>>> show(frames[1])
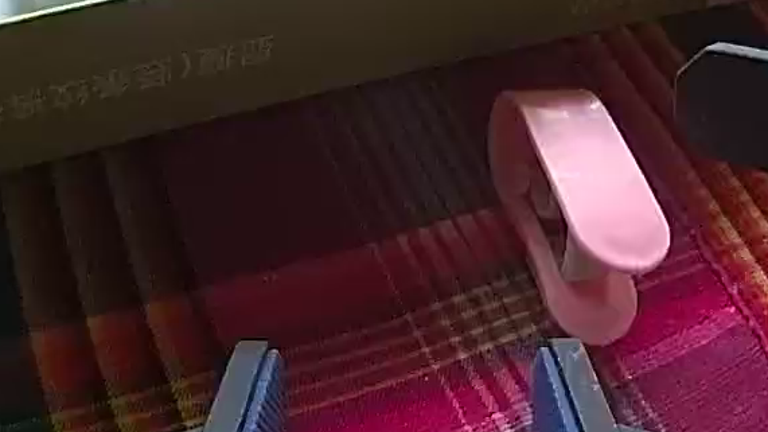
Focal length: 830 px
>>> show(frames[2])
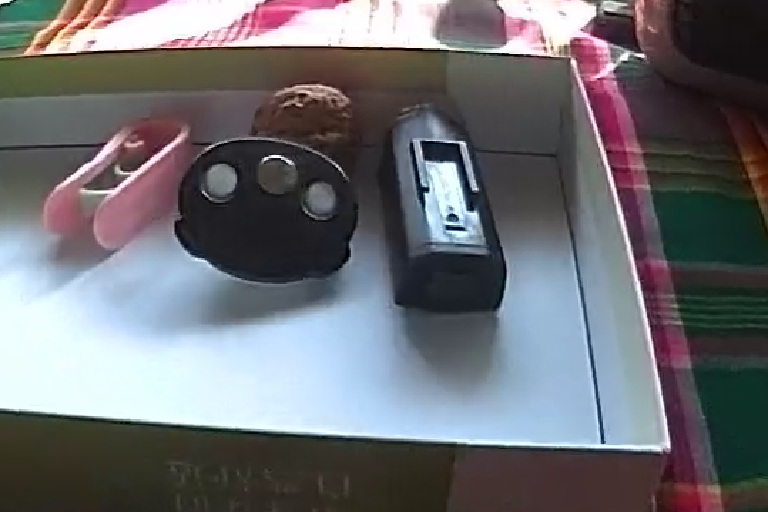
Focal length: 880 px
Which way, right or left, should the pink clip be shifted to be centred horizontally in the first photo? left
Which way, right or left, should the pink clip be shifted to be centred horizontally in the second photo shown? right
